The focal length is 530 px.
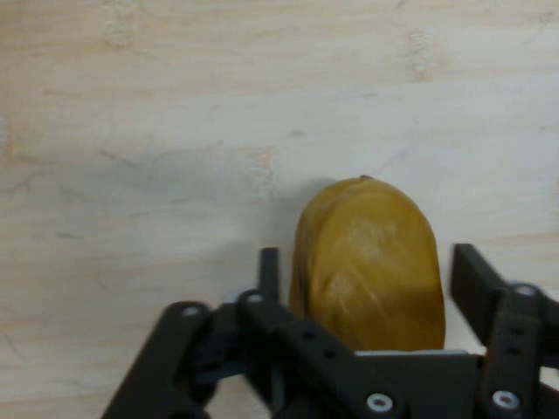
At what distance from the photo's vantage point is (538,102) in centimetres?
24.7

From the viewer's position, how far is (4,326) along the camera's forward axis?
0.729ft

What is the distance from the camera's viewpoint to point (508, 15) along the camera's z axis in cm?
25.2

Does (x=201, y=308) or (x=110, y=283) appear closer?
(x=201, y=308)

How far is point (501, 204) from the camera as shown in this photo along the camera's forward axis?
24.0 cm

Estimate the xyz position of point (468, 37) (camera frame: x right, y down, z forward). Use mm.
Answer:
(88, -80, 249)

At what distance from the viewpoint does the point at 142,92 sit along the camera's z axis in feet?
0.779

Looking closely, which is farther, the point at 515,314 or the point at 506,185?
the point at 506,185

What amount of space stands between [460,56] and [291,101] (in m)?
0.082

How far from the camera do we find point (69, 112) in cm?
23.4

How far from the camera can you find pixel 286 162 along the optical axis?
23.8 cm

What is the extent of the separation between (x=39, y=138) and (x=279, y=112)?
106 millimetres

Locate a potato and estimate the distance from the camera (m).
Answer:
(368, 263), 0.180 m

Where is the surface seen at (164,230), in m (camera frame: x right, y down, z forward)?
(-0.050, 0.010, 0.231)

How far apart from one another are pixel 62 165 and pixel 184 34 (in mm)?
80

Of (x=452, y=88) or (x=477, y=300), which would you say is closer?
(x=477, y=300)

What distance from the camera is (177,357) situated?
0.117 meters

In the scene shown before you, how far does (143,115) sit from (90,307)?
0.284 ft
